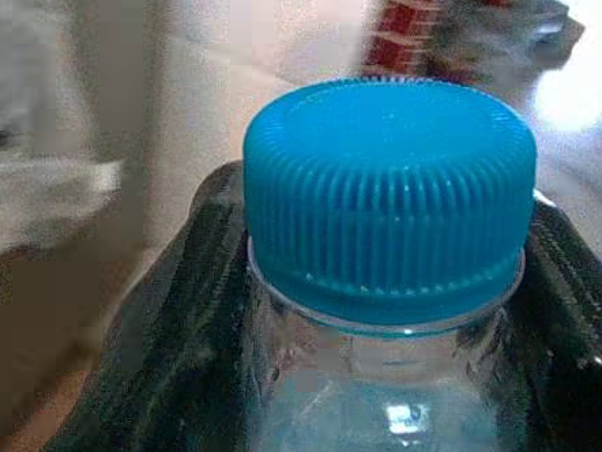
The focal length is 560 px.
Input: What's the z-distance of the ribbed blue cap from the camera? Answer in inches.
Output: 2.2 inches
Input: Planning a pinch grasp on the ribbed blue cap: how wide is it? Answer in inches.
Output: 1.3 inches
